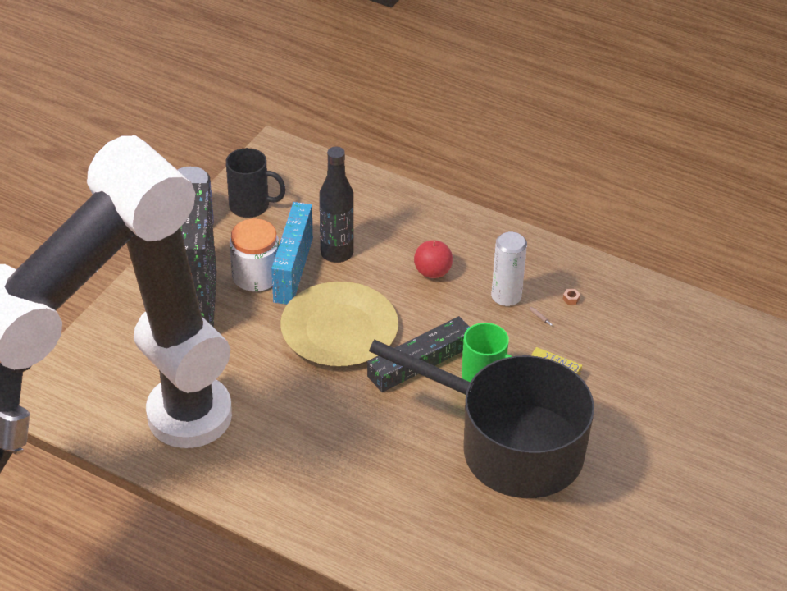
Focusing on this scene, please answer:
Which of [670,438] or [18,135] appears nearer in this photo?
[670,438]

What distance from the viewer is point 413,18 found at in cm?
446.1

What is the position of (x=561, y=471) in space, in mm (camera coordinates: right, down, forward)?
(259, 271, 2460)

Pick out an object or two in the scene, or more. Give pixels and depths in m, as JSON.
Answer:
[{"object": "plate", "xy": [338, 322], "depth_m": 2.743}, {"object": "box", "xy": [292, 253], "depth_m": 2.749}]

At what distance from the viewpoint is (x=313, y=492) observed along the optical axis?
248.9 centimetres

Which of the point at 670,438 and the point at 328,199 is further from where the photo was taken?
the point at 328,199

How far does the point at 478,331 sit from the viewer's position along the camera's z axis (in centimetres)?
264.5

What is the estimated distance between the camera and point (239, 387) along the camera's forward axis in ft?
8.664

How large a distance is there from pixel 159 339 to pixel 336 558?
42.4 centimetres

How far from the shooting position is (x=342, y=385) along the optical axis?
2.647 meters

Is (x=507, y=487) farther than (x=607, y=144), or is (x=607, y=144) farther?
(x=607, y=144)

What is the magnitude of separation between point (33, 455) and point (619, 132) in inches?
67.88

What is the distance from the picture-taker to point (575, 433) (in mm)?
2577

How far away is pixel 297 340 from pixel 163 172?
2.005 ft

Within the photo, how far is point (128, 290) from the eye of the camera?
279.5cm

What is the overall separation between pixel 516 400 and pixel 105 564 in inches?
39.24

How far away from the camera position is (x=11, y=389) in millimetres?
2271

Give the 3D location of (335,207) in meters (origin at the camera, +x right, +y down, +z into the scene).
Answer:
(-0.100, -0.152, 2.761)
